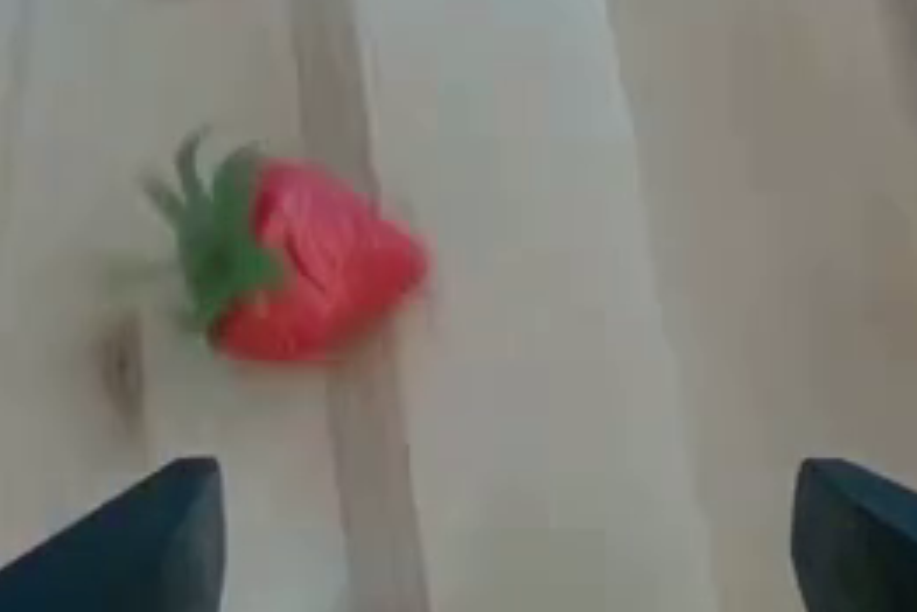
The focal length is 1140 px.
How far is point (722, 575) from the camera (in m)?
0.17
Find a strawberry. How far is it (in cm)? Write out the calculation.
Pixel: (302, 264)
Endpoints: (202, 329), (329, 176)
Size in pixels = √((329 - 202)² + (329 - 176)²) = 199 px
Physical size ≈ 3.1 cm
Distance = focal length · physical size / size in pixels = 1140 · 3.1 / 199 = 17.8 cm
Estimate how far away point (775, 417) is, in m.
0.18
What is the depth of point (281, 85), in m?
0.20
